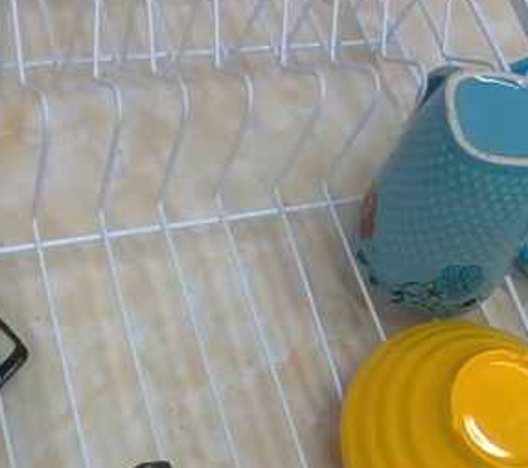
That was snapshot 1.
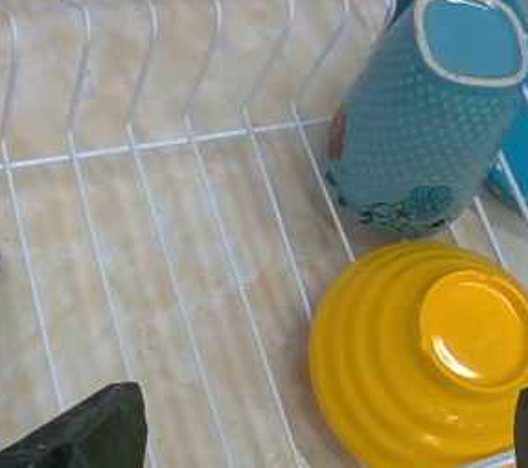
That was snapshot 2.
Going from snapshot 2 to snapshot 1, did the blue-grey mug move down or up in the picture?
Down

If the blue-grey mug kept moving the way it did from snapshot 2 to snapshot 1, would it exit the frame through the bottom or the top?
The bottom

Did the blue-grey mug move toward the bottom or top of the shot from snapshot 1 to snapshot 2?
Top

